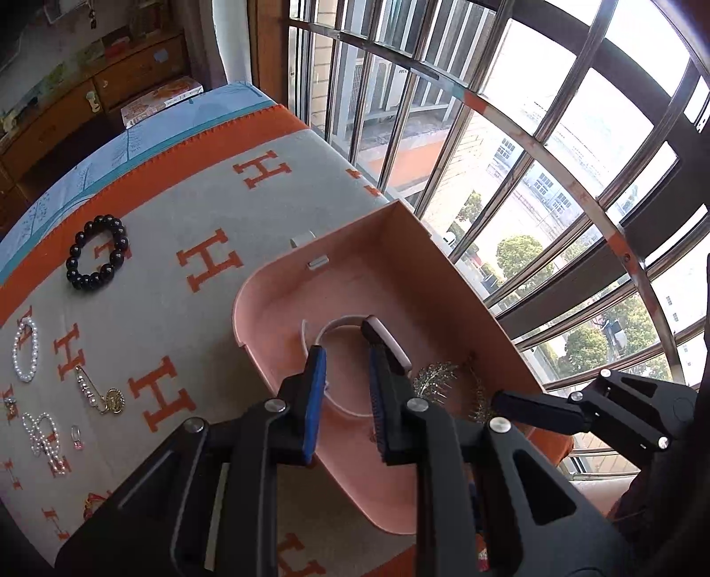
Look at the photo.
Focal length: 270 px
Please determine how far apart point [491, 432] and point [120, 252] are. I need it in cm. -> 28.0cm.
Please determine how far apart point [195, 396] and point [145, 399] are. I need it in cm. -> 4.4cm.
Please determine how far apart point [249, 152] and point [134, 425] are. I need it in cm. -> 27.8cm.
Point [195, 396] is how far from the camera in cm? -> 15.1cm.
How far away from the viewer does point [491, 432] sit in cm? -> 6.1cm.
